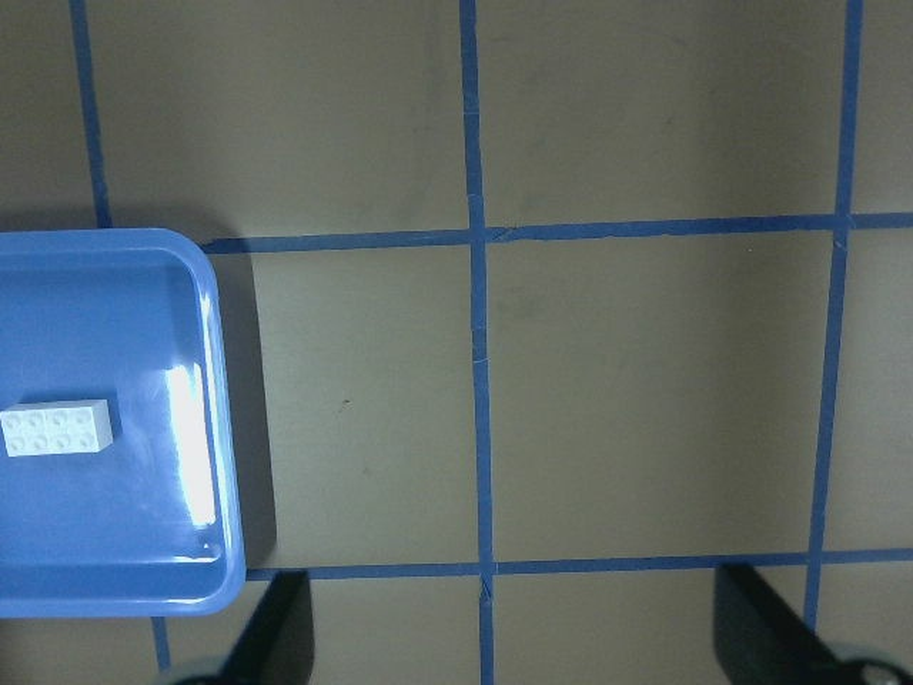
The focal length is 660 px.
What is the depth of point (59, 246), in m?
0.409
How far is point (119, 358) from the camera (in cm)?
45.4
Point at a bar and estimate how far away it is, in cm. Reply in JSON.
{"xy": [53, 428], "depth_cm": 44.3}
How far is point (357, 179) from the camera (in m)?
0.430
